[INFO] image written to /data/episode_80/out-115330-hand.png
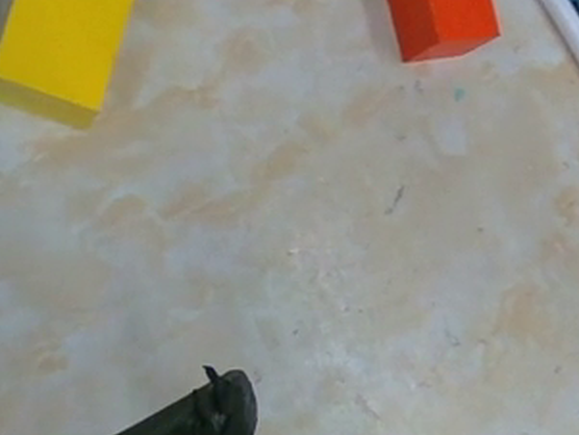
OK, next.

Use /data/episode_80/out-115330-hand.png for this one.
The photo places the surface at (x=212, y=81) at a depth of 26.7 centimeters.
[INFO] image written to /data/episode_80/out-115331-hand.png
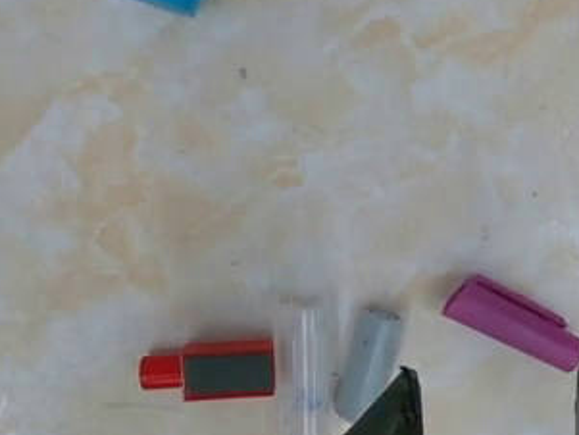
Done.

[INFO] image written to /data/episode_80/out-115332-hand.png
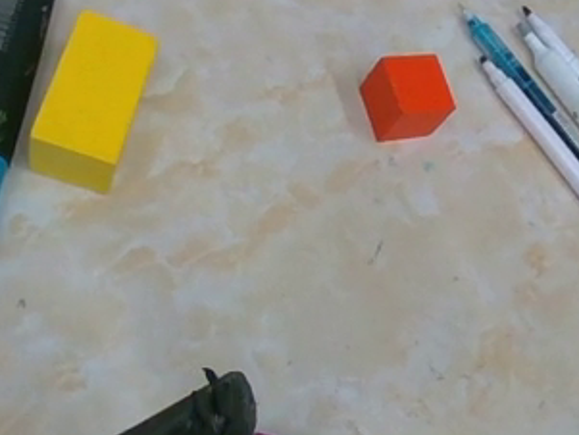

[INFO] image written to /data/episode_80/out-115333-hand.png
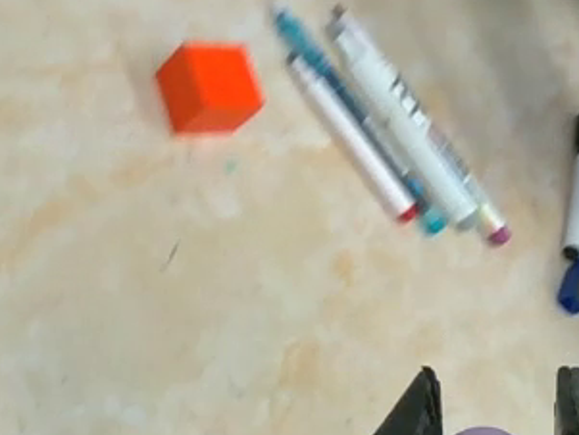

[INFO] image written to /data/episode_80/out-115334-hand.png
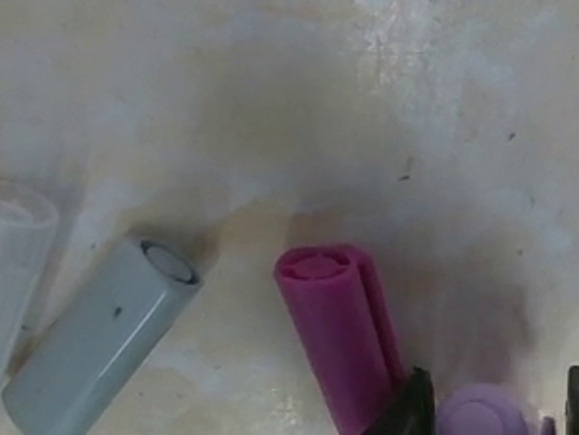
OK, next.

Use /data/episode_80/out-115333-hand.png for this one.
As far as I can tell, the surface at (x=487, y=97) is 43.8 centimeters from the camera.
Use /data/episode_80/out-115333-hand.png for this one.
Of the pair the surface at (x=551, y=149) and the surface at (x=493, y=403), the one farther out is the surface at (x=551, y=149).
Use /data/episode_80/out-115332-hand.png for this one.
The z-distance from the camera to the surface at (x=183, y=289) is 29.7 centimeters.
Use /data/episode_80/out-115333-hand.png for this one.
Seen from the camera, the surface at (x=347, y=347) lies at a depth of 33.2 centimeters.
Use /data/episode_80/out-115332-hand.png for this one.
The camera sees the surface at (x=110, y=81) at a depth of 29.1 centimeters.
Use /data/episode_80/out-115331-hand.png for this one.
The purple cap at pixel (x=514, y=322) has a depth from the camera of 22.2 centimeters.
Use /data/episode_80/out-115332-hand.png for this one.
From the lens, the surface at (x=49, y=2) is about 31.2 centimeters away.
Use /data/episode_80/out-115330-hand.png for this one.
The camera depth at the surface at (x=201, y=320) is 25.6 centimeters.
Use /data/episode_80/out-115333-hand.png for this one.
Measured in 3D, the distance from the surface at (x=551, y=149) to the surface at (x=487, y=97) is 5.1 centimeters.
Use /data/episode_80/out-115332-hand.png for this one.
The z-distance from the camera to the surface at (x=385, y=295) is 31.6 centimeters.
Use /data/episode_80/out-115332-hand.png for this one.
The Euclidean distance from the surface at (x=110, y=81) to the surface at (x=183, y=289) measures 7.1 centimeters.
